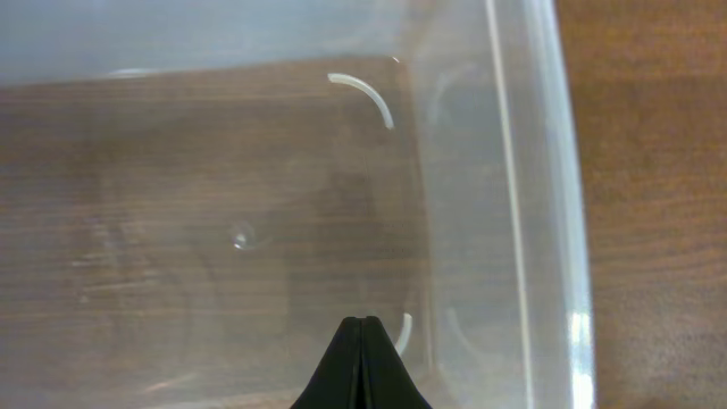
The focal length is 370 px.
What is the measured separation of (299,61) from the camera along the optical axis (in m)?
0.181

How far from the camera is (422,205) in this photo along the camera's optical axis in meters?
0.183

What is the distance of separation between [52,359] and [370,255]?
16.0 cm

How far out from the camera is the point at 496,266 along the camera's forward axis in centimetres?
18.5

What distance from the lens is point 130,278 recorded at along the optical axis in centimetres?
17.6

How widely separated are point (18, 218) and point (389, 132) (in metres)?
0.183

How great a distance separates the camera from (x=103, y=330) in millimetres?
175

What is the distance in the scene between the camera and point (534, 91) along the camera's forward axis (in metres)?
0.187

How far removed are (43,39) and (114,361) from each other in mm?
159

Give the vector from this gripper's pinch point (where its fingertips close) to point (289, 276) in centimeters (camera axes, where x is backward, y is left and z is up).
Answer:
(-8.4, 3.6, -0.1)

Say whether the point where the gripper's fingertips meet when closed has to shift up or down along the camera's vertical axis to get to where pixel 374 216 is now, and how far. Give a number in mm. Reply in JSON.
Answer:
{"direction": "up", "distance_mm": 28}

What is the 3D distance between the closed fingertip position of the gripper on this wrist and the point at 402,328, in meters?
0.092

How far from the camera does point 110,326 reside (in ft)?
0.575

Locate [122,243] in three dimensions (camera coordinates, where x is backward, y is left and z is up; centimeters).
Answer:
(-17.6, 11.7, -1.8)

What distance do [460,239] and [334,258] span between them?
63 millimetres

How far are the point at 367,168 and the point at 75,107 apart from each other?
14.4 centimetres

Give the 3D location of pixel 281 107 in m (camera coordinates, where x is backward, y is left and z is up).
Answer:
(-0.181, 0.041, 0.048)

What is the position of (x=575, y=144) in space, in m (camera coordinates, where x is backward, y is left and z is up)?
(-0.188, -0.108, 0.031)

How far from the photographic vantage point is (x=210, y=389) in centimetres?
17.7

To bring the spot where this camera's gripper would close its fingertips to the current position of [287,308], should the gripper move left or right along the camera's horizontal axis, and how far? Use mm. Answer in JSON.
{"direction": "left", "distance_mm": 36}

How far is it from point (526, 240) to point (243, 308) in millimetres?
144

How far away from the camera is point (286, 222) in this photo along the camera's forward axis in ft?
0.590
